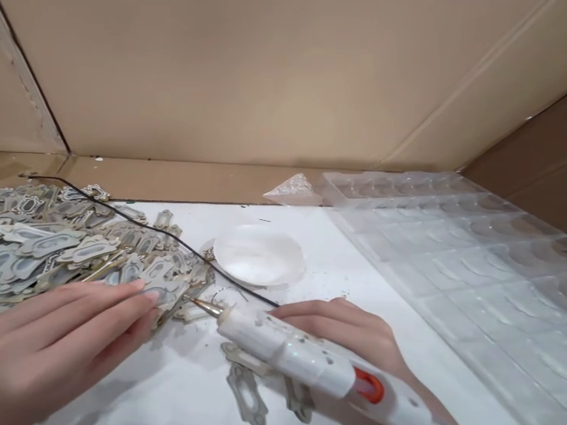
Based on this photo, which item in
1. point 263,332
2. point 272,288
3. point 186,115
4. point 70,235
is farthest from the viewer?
point 186,115

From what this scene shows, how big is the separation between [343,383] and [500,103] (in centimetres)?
71.7

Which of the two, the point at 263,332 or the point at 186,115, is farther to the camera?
the point at 186,115

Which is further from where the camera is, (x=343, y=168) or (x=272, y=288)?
(x=343, y=168)

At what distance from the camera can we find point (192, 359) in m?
0.20

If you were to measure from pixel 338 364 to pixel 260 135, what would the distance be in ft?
1.62

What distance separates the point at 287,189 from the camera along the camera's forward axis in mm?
488

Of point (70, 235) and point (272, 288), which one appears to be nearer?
point (70, 235)

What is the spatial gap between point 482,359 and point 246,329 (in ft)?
1.12

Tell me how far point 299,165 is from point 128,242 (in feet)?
1.48

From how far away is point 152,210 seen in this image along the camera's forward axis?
352 mm

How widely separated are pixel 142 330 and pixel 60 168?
43.4cm

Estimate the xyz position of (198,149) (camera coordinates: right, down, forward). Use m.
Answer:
(-0.174, -0.172, 0.480)

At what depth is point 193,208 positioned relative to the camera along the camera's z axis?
0.39 m

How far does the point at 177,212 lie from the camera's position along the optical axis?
1.209 feet

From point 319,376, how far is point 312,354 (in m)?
0.01

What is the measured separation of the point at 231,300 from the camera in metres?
0.28

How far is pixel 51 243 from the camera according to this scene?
0.580 feet

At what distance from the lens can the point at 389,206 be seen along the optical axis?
20.68 inches

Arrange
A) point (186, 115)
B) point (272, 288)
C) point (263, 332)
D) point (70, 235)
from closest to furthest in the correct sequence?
point (263, 332) < point (70, 235) < point (272, 288) < point (186, 115)

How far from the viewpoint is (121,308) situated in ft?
0.35

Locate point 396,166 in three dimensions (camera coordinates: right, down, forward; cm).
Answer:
(25.7, -14.5, 70.3)

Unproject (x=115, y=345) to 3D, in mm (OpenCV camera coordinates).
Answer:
(-100, 108, 116)
